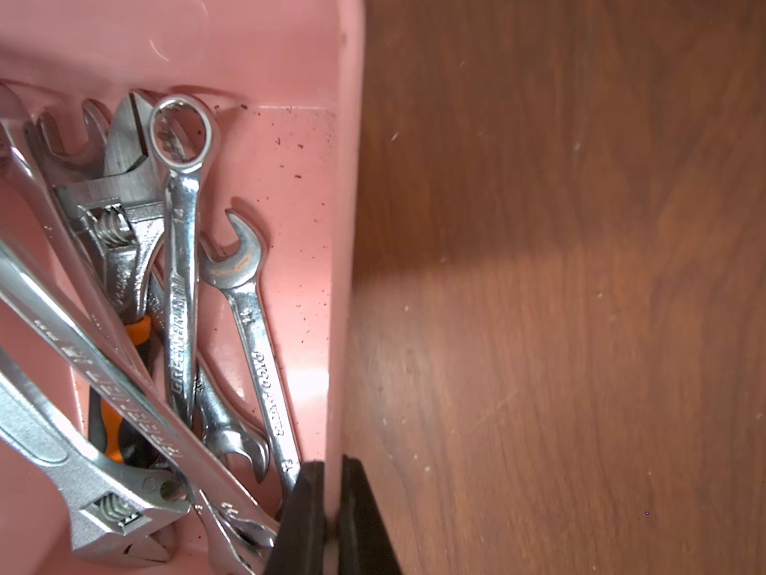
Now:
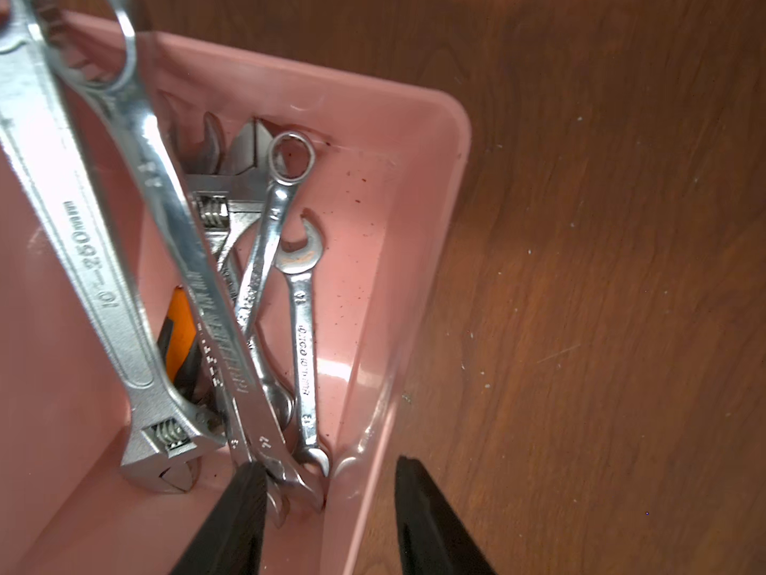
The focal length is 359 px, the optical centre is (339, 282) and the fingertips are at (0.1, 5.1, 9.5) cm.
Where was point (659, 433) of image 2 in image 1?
[670, 464]
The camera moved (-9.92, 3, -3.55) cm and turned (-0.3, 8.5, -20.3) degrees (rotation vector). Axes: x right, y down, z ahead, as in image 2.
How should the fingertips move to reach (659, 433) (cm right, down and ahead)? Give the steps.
In image 1: (670, 464)
Lens distortion: small
Corrected for the turn = (670, 464) rotated by (0.3, -8.5, 20.3) degrees = (512, 528)
Shift in x = 512 - 659 = -147 px
Pixels from centre = 512 - 339 = 173 px
Depth = (focal length * move right - pixels from centre * move ahead) / shift = (359 * (-9.92) - 173 * (-3.55)) / (-147) = (-3561.28 - (-614.15)) / (-147) = -2947.13 / (-147) = 20.0 cm
Right of the camera: about 17.9 cm
Down from the camera: about 7.9 cm
From the fingertips = (right, down, depth) - fingertips = (17.9, 7.9, 20.0) - (0.1, 5.1, 9.5) = (17.8, 2.8, 10.5) cm
If I closed now, would that point be between the fingertips? no
